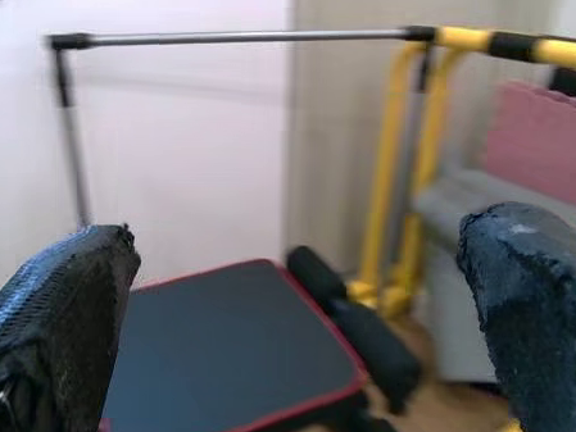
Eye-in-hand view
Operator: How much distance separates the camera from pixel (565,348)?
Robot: roughly 7.3 cm
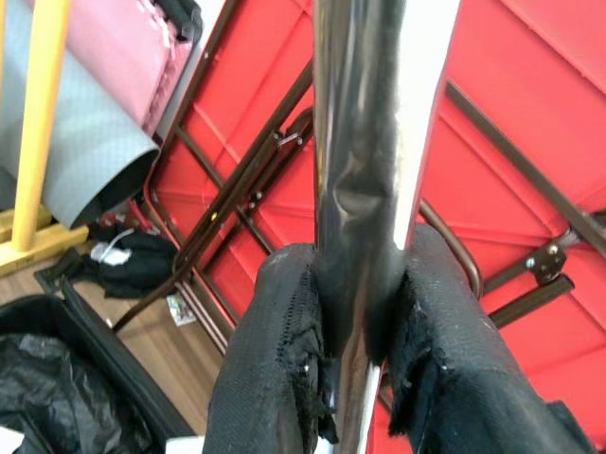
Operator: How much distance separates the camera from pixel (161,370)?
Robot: roughly 87.0 cm
